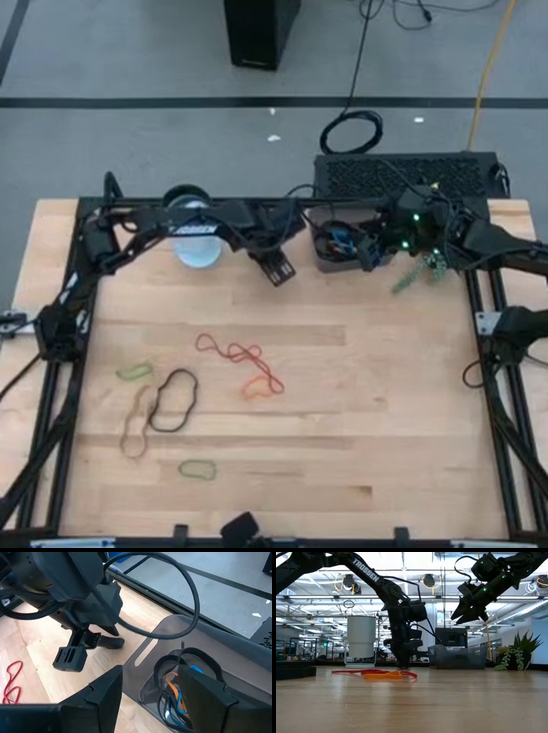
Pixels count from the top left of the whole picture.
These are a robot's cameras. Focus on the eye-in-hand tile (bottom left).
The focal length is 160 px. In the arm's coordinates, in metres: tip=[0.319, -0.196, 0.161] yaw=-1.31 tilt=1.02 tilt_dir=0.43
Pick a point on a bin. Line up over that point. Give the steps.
Bin: at (254, 683)
Where the gripper would land: (168, 716)
Error right in the image ≈ 0.125 m
Error up in the image ≈ 0.043 m
Image right, in the arm's axes = (cos(yaw), sin(yaw)) = (cos(-1.31), sin(-1.31)) = (0.258, -0.966)
Image up, in the arm's axes = (-sin(yaw), cos(yaw)) = (0.966, 0.258)
Move = error right * image right + error up * image up = 0.125 * (0.258, -0.966) + 0.043 * (0.966, 0.258) = (0.074, -0.110) m
Goal = tip + move = (0.319, -0.196) + (0.074, -0.110) = (0.393, -0.306) m
Distance to move = sqrt(0.074^2 + (-0.110)^2) = 0.133 m
Lined up already (within 0.02 m)? 0.133 >= 0.02, so no
